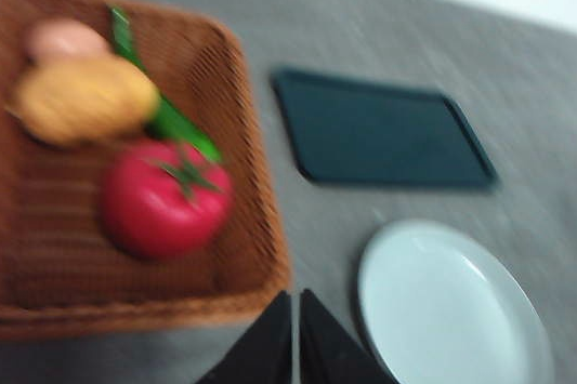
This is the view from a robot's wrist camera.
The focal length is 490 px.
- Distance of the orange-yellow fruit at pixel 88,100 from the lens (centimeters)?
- 33.8 centimeters
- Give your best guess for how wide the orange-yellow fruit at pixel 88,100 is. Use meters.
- 0.062 meters
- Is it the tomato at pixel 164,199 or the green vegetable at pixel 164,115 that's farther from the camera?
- the green vegetable
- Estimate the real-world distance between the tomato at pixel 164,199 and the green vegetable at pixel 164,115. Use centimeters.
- 11.9 centimeters
